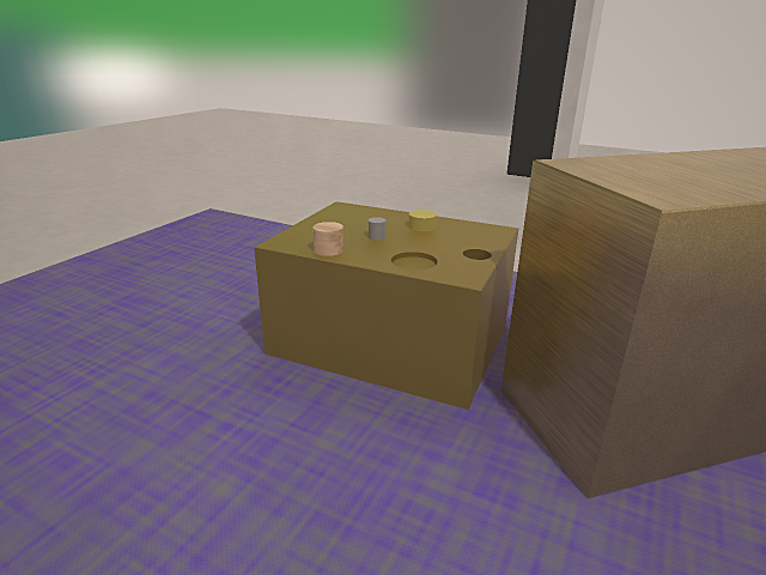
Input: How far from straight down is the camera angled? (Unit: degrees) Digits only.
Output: 64
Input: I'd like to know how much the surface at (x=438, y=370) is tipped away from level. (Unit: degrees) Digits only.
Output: 90
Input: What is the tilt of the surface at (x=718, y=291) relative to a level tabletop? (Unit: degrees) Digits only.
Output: 90
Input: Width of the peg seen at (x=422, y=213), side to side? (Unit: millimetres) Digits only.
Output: 18
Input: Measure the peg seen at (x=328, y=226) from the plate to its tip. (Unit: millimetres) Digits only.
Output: 15
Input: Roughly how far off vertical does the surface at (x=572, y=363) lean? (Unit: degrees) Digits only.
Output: 0
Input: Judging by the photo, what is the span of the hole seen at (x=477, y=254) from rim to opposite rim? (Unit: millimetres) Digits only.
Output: 17
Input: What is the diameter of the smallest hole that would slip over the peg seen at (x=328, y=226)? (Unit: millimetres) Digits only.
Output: 17
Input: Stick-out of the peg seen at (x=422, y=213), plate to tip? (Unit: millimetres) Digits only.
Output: 9
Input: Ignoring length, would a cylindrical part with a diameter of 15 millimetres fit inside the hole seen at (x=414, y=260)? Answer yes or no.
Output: yes
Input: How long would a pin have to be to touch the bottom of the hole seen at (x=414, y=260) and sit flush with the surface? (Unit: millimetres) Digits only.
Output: 3
